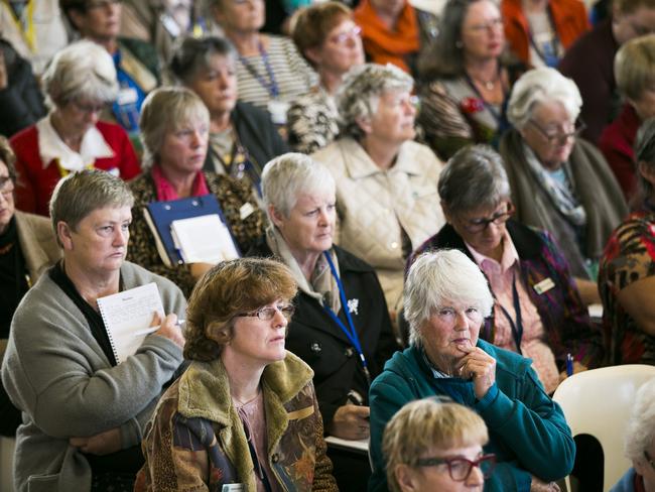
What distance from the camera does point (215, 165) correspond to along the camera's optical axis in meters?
9.15

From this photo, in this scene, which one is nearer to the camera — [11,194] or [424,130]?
[11,194]

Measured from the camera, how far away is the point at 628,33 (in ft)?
37.3

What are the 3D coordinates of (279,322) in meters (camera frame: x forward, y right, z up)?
(5.32, -0.12, -0.19)

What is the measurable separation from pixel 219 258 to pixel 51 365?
6.52ft

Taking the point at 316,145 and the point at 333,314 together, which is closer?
the point at 333,314

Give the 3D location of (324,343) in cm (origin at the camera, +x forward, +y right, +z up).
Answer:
(680, -1, -32)

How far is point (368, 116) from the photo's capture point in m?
8.83

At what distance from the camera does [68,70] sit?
867 cm

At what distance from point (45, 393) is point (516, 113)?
3875mm

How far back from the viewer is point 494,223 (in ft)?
22.9

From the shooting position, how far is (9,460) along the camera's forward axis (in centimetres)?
701

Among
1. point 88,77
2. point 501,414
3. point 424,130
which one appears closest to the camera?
point 501,414

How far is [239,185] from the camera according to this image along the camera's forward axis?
27.8ft

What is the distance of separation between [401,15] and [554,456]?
708cm

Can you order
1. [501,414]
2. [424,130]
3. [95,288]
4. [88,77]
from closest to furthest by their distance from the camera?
[501,414]
[95,288]
[88,77]
[424,130]

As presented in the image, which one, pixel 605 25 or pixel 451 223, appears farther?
pixel 605 25

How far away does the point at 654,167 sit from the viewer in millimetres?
7141

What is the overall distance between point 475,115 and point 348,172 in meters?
1.97

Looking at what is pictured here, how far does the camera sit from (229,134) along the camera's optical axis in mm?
9531

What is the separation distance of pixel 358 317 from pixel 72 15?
14.1ft

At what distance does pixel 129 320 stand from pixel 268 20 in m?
7.26

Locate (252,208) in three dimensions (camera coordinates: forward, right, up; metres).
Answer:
(8.31, -0.30, 0.15)
